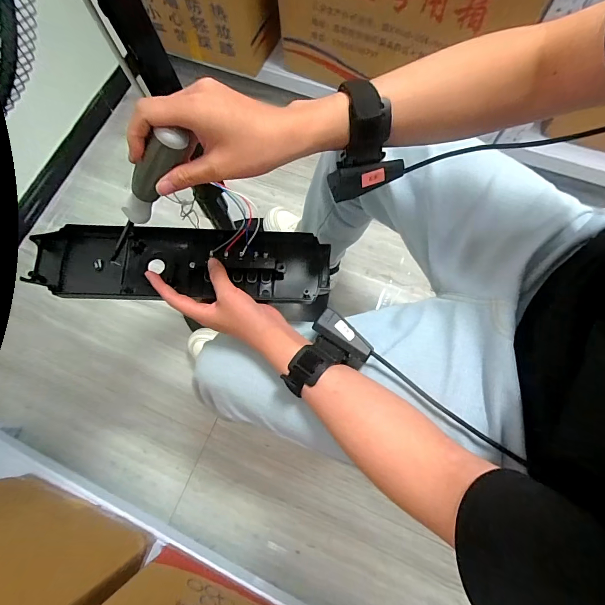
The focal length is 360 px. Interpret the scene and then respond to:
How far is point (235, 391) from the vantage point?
16.64 inches

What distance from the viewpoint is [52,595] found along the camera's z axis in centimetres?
48.7

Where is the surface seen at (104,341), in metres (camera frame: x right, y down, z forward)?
(-0.555, 0.109, 1.007)

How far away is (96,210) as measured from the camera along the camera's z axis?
1282mm

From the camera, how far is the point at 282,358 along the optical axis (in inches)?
15.18

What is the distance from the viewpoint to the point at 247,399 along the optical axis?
0.42 metres

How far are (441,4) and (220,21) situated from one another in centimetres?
66.3

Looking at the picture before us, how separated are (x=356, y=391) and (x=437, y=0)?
0.87 meters

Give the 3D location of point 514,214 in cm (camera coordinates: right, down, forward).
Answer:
(26.2, -10.9, 44.4)

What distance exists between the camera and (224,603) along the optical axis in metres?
0.62

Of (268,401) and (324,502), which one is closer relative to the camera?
(268,401)

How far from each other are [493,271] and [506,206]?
0.09 meters

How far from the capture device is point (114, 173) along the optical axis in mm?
1302

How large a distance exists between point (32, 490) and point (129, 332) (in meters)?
0.42

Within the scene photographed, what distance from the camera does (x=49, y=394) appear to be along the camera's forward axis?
1001mm

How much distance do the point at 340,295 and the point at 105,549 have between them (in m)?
0.75

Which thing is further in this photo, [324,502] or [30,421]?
[30,421]

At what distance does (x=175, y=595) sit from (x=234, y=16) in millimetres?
1420

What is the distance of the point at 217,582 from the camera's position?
0.67 m

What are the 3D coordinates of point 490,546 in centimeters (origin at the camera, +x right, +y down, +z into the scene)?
(13.3, 17.3, 25.5)

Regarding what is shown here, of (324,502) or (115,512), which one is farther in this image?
(324,502)

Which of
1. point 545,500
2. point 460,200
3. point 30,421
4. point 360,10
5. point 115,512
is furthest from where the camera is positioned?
point 30,421

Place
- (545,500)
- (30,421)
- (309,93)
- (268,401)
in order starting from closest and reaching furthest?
1. (545,500)
2. (268,401)
3. (30,421)
4. (309,93)
